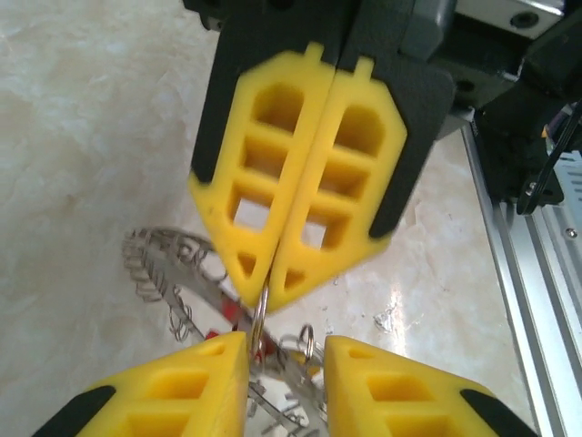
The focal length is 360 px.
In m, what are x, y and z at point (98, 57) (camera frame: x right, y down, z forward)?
(-0.198, -0.174, 0.376)

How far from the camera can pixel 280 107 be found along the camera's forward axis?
8.6 cm

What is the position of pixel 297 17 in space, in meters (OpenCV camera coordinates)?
(0.003, -0.043, 0.075)

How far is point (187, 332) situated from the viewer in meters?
0.25

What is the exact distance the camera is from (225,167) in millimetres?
82

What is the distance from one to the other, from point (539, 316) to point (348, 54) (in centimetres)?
30.3

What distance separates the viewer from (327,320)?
0.868 ft

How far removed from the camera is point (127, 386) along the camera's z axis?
64mm

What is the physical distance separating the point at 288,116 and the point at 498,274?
284 mm

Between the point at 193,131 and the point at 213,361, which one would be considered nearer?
the point at 213,361

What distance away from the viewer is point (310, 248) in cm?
8.6

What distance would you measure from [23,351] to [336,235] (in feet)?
0.82

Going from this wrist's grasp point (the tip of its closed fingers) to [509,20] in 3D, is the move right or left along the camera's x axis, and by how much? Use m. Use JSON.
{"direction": "right", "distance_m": 0.055}

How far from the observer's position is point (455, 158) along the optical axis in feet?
1.17

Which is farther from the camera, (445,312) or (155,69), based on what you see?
(155,69)

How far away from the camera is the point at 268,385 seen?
240 millimetres

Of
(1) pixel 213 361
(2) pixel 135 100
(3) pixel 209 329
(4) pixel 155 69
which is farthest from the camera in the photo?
(4) pixel 155 69

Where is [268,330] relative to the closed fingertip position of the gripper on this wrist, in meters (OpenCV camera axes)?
(-0.012, 0.044, 0.163)

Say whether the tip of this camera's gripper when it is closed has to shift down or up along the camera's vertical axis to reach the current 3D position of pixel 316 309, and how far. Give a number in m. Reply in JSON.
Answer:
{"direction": "down", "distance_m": 0.032}

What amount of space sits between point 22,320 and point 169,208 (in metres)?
0.13

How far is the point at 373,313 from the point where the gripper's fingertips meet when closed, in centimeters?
19.2

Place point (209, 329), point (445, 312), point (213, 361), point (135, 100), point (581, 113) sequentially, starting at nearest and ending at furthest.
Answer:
point (213, 361) < point (209, 329) < point (445, 312) < point (581, 113) < point (135, 100)

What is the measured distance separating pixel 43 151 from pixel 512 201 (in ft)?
1.42

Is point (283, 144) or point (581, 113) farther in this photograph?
point (581, 113)

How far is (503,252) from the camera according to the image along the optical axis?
30.8 centimetres

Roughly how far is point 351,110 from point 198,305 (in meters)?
0.21

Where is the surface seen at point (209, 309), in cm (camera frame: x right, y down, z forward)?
(-5.5, 6.4, 26.1)
